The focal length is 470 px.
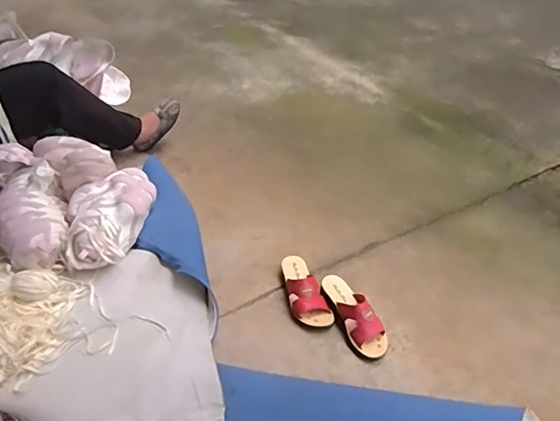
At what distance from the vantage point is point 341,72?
2.324 metres

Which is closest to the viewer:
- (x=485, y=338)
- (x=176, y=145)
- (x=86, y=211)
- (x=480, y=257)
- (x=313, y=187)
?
(x=485, y=338)

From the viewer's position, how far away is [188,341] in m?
1.038

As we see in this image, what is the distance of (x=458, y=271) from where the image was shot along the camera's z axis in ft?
4.184

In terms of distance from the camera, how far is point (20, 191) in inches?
47.85

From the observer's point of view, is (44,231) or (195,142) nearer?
(44,231)

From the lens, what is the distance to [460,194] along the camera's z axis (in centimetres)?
157.4

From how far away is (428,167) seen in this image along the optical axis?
65.79 inches

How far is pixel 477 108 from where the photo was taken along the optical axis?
7.220 feet

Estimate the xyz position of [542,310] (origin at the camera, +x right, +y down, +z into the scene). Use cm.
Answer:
(65.9, 25.1, 117.7)

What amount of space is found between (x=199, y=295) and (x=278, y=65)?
1.523m

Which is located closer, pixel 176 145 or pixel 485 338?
pixel 485 338

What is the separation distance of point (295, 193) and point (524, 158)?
955mm

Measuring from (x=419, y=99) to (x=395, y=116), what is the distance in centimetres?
27.9

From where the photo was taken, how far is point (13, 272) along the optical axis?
1.090 meters

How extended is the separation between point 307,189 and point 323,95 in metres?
0.738

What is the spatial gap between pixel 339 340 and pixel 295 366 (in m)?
0.117

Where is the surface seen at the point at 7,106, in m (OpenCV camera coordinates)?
(-0.731, -0.279, 1.260)

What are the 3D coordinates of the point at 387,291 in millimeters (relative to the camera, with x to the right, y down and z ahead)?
(275, 206, 1203)

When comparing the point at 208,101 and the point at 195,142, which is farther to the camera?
the point at 208,101

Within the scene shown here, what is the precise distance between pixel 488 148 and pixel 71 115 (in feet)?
4.923

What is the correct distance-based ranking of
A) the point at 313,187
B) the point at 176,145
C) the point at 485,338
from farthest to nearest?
the point at 176,145, the point at 313,187, the point at 485,338

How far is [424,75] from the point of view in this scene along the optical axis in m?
2.440
